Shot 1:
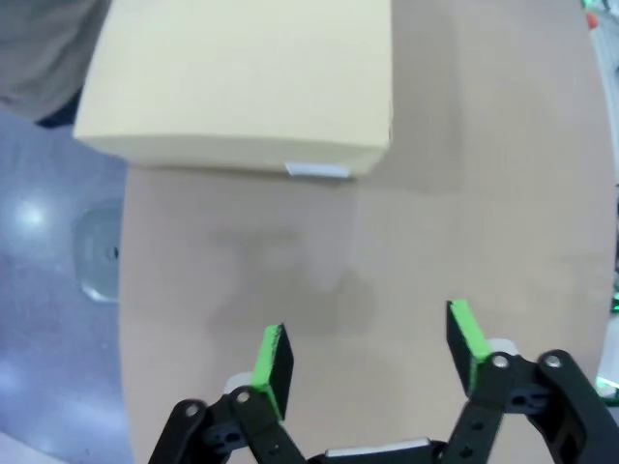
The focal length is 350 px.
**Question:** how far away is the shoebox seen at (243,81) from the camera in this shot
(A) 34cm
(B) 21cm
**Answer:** B

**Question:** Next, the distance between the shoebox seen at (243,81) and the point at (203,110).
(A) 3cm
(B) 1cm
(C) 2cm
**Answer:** A

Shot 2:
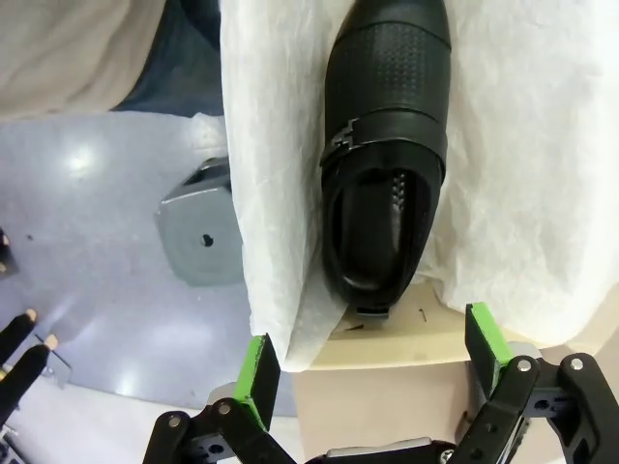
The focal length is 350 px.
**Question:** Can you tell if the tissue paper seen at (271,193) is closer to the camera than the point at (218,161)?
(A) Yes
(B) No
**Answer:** A

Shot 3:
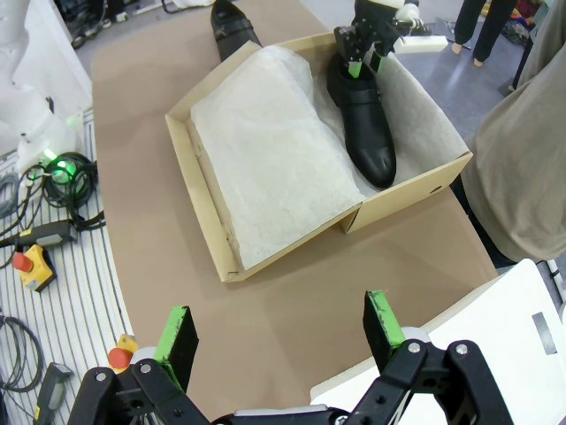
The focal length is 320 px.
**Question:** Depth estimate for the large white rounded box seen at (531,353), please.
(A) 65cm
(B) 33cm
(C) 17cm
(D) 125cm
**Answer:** B

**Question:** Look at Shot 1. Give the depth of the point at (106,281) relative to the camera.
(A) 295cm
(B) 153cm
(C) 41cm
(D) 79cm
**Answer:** D

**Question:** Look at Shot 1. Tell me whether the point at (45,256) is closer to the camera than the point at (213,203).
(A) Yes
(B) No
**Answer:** B

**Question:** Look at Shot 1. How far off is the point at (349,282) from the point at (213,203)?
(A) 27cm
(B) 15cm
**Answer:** B

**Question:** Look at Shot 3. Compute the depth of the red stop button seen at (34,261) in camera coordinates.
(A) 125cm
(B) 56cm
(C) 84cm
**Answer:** B

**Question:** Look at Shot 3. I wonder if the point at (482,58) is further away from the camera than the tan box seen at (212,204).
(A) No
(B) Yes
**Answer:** B

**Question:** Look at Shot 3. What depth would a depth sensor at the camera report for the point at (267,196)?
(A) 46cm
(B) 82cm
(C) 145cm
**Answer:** A

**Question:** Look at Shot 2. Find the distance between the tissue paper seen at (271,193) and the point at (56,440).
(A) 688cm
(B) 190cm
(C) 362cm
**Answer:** C

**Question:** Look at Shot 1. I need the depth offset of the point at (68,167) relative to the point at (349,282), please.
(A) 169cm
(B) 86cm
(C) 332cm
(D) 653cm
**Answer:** B

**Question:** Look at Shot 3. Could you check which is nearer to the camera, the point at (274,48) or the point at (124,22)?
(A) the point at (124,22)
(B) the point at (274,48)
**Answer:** B

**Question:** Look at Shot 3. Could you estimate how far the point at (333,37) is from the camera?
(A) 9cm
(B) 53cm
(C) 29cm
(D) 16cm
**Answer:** B

